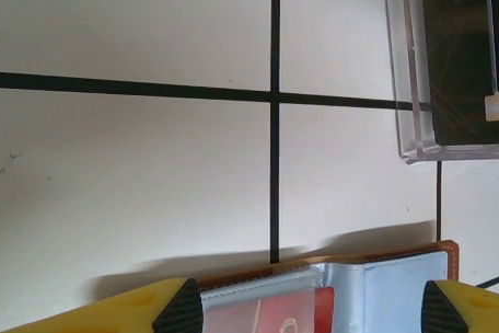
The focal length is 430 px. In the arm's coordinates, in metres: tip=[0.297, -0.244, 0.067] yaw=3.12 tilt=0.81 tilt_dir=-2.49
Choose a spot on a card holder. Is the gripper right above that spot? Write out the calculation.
Card holder: at (386, 315)
Going straight down, the gripper lands at: (193, 248)
Offset right in the image ≈ 0.081 m
Offset up in the image ≈ -0.037 m
Image right, in the arm's axes = (cos(yaw), sin(yaw)) = (cos(3.12), sin(3.12)) = (-1.000, 0.022)
Image up, in the arm's axes = (-sin(yaw), cos(yaw)) = (-0.022, -1.000)
Move = offset right * image right + offset up * image up = 0.081 * (-1.000, 0.022) + (-0.037) * (-0.022, -1.000) = (-0.080, 0.039) m
New position = tip + move = (0.297, -0.244) + (-0.080, 0.039) = (0.217, -0.205) m
Distance to move = sqrt((-0.080)^2 + 0.039^2) = 0.089 m
Lined up (within 0.02 m)? 0.089 >= 0.02, so no
